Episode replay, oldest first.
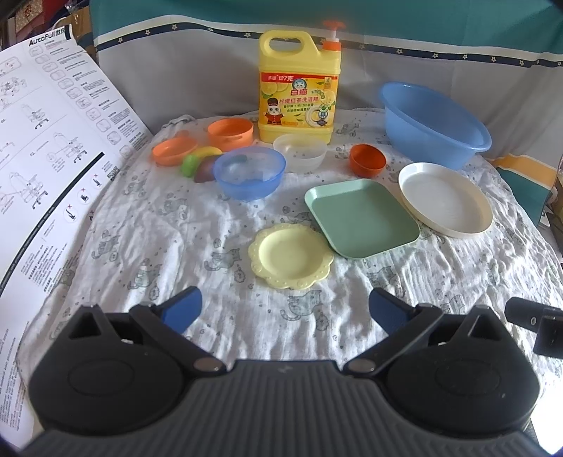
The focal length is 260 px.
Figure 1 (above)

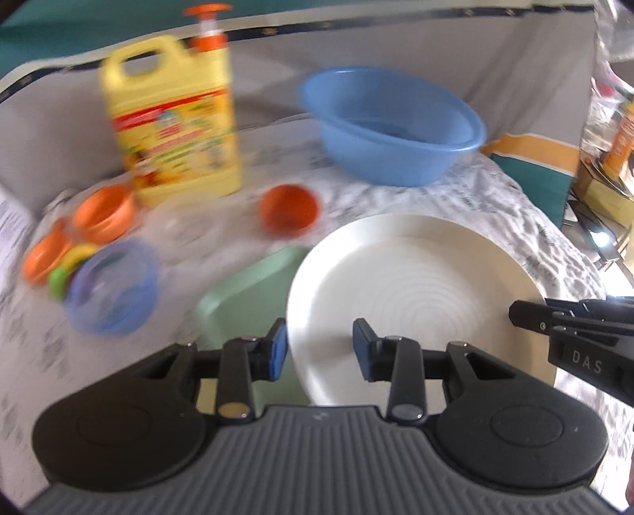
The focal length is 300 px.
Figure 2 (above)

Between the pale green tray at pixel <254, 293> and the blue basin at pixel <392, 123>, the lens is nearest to the pale green tray.
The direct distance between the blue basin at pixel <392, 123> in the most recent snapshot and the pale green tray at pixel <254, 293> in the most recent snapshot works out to 40.9 centimeters.
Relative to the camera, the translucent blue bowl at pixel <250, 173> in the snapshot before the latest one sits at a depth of 42.3 centimeters.
